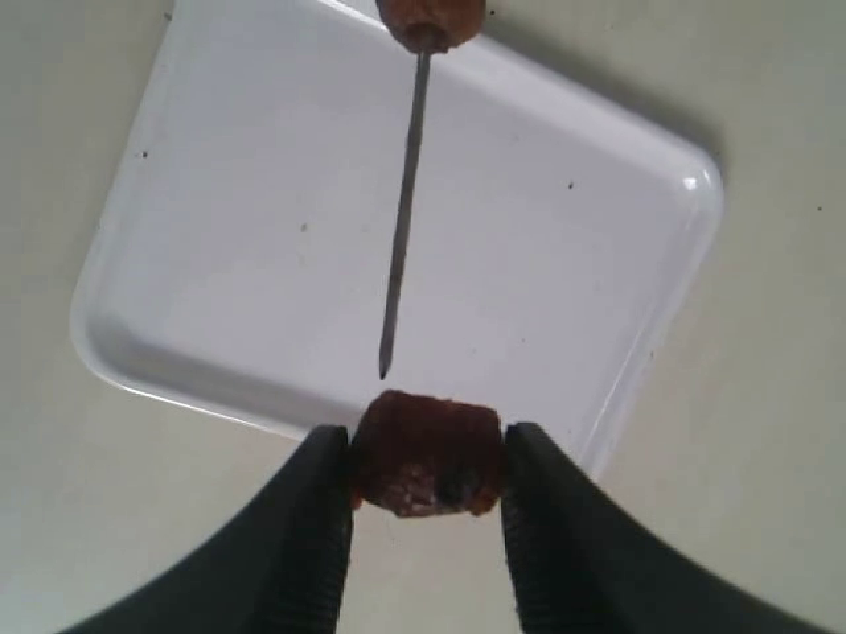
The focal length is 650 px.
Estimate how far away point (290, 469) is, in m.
0.097
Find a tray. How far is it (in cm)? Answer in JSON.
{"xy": [230, 296], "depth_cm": 28.7}
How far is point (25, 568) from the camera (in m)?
0.293
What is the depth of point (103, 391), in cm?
28.4
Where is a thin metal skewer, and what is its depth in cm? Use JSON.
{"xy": [386, 357], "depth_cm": 30.9}
